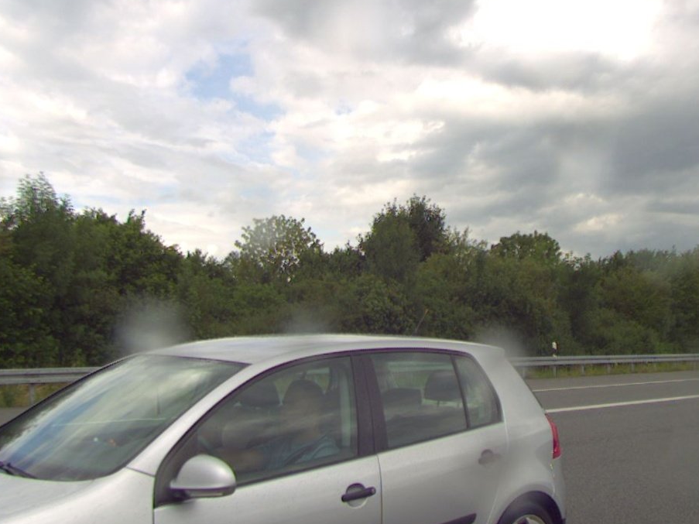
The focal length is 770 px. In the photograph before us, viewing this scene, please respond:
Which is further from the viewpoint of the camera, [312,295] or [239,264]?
[239,264]

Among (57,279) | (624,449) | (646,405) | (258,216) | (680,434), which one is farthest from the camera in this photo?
(258,216)

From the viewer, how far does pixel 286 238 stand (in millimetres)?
60055

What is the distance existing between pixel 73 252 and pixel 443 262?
85.5ft

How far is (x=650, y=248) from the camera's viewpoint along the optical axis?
6562cm

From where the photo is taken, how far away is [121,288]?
31.7 metres

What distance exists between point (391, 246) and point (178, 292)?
34.6 feet

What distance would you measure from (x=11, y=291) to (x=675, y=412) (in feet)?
65.5

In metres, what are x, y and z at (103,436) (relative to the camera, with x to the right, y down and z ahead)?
(-1.28, 0.87, 3.92)

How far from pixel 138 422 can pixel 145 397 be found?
0.54ft

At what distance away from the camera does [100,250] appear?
3378 centimetres

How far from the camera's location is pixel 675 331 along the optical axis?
57627mm

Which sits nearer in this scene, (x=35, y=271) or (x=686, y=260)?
(x=35, y=271)

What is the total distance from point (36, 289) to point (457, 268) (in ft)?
81.8

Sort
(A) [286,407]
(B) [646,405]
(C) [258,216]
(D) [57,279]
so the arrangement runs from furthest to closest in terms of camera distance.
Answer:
(C) [258,216] > (D) [57,279] > (B) [646,405] > (A) [286,407]

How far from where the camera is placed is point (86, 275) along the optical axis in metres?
27.7

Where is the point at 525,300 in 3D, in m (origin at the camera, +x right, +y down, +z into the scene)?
(9.60, 2.07, 42.12)

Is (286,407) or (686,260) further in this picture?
(686,260)

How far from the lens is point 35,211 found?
1034 inches

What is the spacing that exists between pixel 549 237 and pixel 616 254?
6237mm

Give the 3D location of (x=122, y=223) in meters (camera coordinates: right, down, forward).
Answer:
(-9.48, -1.53, 32.26)

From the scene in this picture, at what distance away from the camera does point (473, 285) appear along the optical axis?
135 ft

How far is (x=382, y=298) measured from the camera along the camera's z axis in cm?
3591
